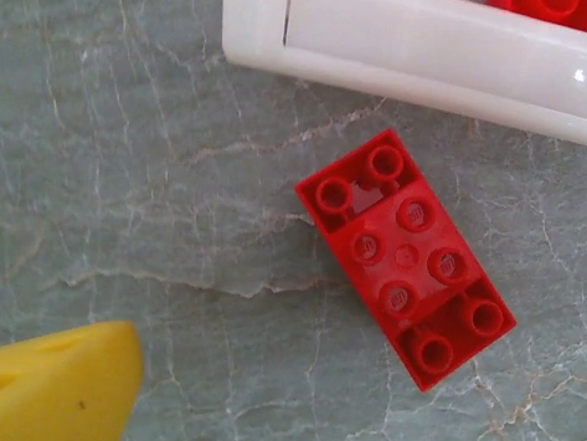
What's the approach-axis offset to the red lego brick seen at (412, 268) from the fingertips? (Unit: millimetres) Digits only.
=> 29
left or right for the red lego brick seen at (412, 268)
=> right
